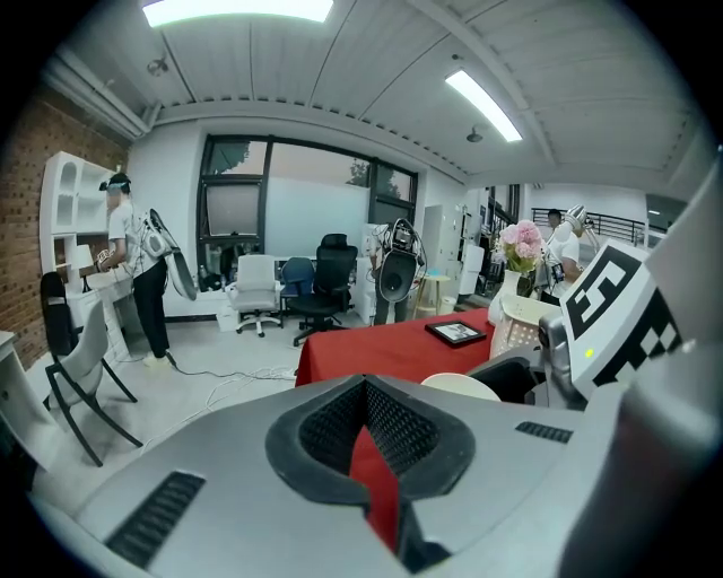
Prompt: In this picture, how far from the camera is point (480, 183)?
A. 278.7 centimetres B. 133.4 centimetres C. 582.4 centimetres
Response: A. 278.7 centimetres

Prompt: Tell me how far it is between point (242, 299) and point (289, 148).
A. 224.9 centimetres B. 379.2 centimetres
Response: A. 224.9 centimetres

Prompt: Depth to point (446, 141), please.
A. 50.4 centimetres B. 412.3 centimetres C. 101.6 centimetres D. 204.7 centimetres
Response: D. 204.7 centimetres

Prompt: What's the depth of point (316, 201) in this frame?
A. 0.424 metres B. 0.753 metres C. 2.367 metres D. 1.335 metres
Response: C. 2.367 metres

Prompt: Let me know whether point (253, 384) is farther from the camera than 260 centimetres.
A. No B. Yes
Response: A. No

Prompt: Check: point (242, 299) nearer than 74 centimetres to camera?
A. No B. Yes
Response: A. No

